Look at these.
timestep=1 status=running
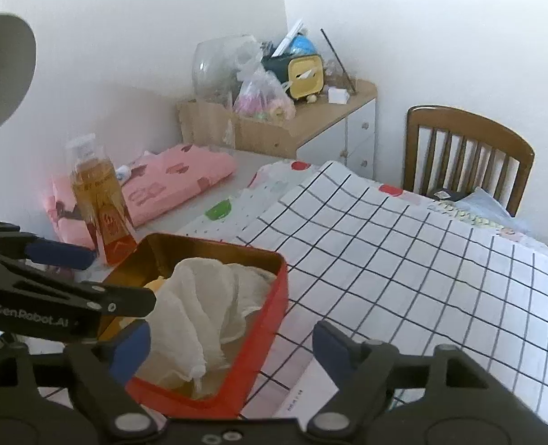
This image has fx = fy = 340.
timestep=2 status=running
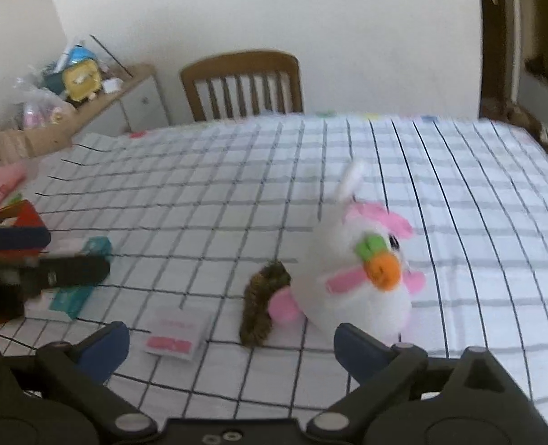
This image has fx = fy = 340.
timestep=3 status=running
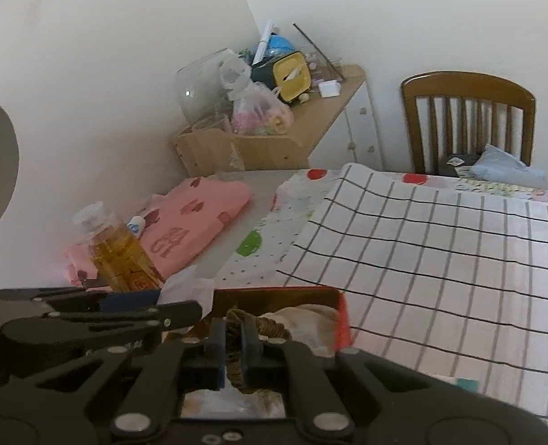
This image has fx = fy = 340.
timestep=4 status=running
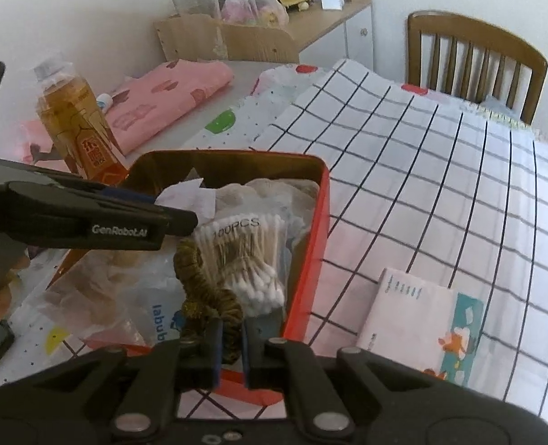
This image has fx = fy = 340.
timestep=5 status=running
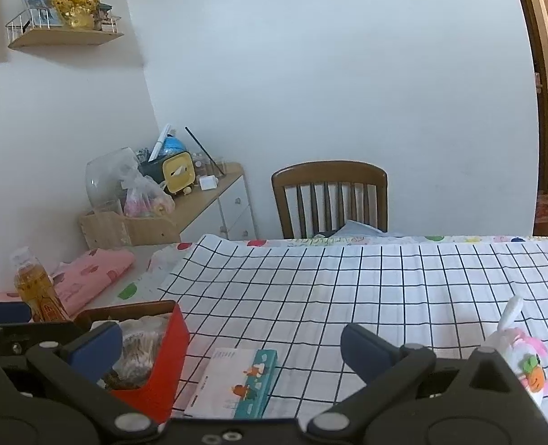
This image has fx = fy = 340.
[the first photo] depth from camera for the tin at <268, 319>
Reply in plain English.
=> Roughly 11.9 inches.
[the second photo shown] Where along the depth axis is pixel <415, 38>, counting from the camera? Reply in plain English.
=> 40.4 inches.
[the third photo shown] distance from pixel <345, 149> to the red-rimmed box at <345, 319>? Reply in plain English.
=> My estimate is 25.5 inches.
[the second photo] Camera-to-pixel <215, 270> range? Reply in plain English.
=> Looks like 12.9 inches.
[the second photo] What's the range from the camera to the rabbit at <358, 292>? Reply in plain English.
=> Depth: 7.5 inches.
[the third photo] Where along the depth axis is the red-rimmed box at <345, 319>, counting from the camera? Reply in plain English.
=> I'd say 12.3 inches.
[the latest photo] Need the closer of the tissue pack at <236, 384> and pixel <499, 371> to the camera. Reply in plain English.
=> Pixel <499, 371> is closer to the camera.
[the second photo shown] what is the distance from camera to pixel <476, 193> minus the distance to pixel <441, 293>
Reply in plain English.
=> It's 3.9 inches farther away.
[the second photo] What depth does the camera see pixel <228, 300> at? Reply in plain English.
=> Around 11.6 inches.
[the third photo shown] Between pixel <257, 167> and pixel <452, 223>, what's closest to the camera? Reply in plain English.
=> Pixel <452, 223>, it seems.
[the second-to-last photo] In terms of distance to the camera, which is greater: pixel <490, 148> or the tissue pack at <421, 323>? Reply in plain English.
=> I think pixel <490, 148>.
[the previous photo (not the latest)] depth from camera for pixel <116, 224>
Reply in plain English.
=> 5.7 inches or so.
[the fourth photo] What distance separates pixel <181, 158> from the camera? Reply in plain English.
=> About 12.2 inches from the camera.
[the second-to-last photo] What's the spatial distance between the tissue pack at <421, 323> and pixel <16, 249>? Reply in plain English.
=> About 9.7 inches, straight-line.
